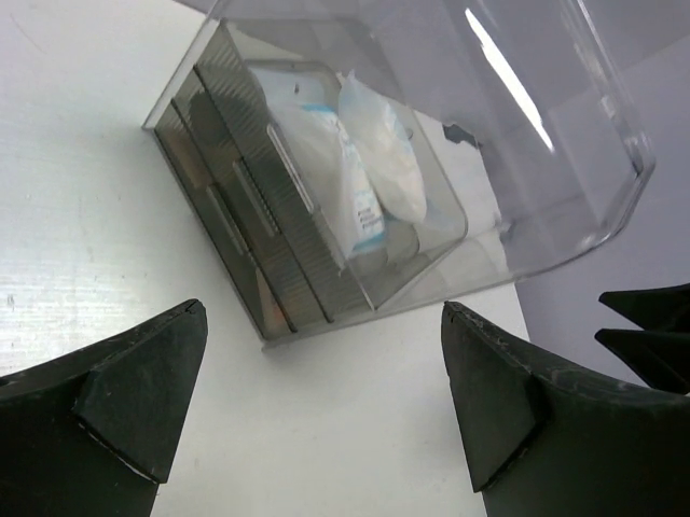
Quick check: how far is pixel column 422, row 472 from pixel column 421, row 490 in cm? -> 2.0 cm
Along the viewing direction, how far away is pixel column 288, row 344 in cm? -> 44.8 cm
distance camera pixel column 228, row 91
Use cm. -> 32.5 cm
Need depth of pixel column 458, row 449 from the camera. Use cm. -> 57.1 cm
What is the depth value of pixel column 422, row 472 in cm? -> 51.5 cm
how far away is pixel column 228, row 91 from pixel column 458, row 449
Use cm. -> 52.2 cm
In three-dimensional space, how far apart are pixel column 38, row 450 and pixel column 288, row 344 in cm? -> 38.5 cm
